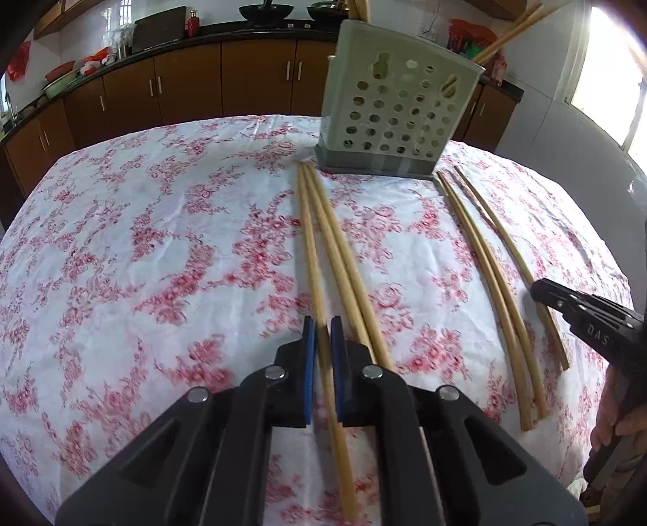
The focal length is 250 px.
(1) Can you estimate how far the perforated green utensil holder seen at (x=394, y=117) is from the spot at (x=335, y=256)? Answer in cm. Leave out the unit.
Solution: 13.7
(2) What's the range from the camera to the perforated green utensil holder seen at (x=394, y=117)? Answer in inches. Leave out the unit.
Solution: 7.2
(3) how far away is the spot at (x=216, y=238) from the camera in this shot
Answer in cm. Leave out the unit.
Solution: 15.7
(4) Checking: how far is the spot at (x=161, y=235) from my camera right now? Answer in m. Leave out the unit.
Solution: 0.153
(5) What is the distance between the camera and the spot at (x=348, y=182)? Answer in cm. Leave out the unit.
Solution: 21.7
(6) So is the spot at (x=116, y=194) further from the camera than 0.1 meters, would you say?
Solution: Yes.
